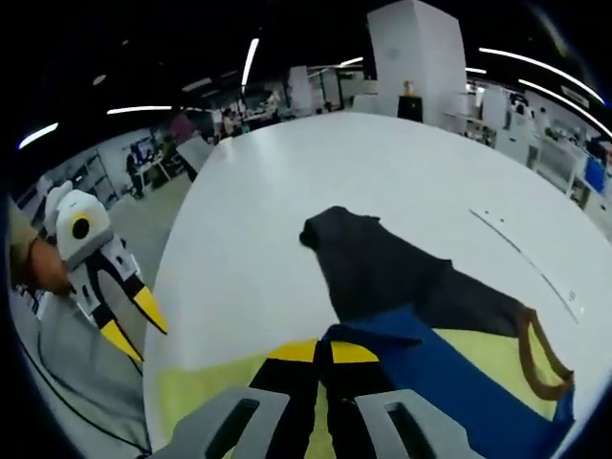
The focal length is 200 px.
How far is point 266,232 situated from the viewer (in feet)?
1.031

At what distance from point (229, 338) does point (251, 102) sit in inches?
230.62

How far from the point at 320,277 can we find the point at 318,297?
27mm

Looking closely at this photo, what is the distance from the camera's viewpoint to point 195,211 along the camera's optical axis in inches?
17.07

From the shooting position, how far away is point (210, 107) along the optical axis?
13.702 ft

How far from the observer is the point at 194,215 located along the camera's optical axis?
41.9 centimetres

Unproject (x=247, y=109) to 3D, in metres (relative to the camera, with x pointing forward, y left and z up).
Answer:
(4.315, 1.835, 3.603)

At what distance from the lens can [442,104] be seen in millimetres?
1713

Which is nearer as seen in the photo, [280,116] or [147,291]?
[147,291]

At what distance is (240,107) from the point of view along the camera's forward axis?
4.277 m

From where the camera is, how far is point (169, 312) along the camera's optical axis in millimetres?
220

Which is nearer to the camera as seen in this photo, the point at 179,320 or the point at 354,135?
the point at 179,320

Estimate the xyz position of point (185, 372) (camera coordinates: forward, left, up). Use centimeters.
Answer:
(15.6, 14.5, -14.2)

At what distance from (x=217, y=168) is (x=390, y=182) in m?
0.649

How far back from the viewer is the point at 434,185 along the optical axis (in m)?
0.349

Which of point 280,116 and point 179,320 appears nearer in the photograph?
point 179,320

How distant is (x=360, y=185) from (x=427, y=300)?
26.3 cm
